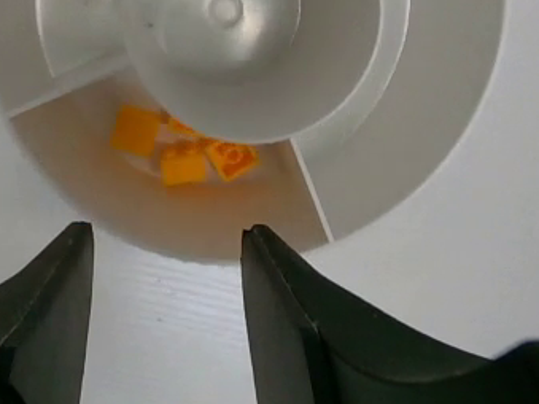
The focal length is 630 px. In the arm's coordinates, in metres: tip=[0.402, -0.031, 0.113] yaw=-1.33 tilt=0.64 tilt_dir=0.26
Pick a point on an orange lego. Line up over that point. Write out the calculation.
Orange lego: pixel (137, 128)
Spot straight below the gripper: (171, 150)
Offset right in the picture: about -0.014 m
Offset up in the picture: about 0.007 m
Picture right, in the arm's axes = (cos(yaw), sin(yaw)) = (cos(-1.33), sin(-1.33)) = (0.238, -0.971)
Picture up, in the arm's axes = (-sin(yaw), cos(yaw)) = (0.971, 0.238)
Move = offset right * picture right + offset up * picture up = -0.014 * (0.238, -0.971) + 0.007 * (0.971, 0.238) = (0.003, 0.015) m
New position = tip + move = (0.402, -0.031) + (0.003, 0.015) = (0.405, -0.016) m
Length of the move = sqrt(0.003^2 + 0.015^2) = 0.015 m
Already lined up (within 0.02 m)? 0.015 < 0.02, so yes
